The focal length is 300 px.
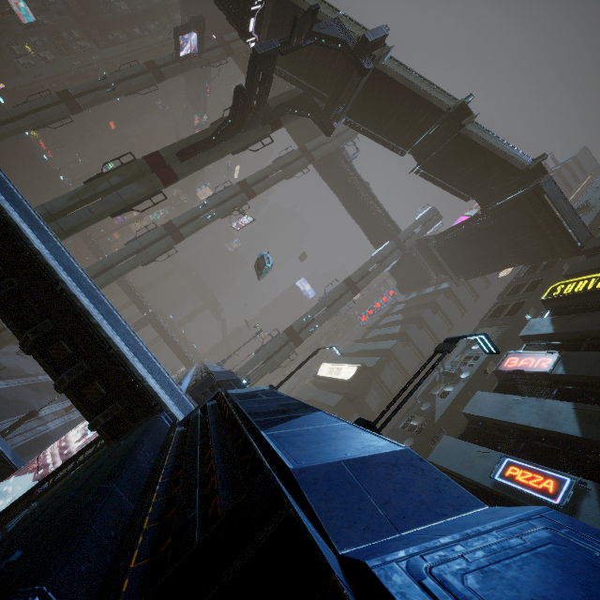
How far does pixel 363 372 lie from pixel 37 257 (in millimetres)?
32562

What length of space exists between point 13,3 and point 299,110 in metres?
46.3

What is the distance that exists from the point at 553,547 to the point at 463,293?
41.8 metres

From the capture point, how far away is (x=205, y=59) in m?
33.5

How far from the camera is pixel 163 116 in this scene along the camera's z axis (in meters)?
70.9

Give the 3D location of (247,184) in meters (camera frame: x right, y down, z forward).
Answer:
(-5.61, -12.48, 32.34)

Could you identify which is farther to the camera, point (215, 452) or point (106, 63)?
point (106, 63)

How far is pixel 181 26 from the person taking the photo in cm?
2903

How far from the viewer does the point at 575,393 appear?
12.1m

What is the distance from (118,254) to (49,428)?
16.5 metres

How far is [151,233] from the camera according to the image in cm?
2839

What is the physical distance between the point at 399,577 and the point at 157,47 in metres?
75.1

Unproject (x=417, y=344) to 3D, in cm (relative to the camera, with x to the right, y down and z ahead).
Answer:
(1349, 511, 3441)

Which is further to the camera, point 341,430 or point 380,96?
point 380,96

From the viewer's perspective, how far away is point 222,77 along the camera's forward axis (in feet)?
231

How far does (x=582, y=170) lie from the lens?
5169cm

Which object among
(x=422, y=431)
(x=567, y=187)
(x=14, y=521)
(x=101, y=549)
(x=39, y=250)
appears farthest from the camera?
(x=567, y=187)

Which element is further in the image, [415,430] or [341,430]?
[415,430]

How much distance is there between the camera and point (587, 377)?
39.4 ft

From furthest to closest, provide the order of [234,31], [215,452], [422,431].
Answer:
1. [234,31]
2. [422,431]
3. [215,452]

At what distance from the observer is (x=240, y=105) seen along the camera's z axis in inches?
728

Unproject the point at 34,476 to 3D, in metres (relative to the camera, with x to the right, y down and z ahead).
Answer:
(-11.75, 7.81, 13.26)

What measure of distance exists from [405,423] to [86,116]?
247ft
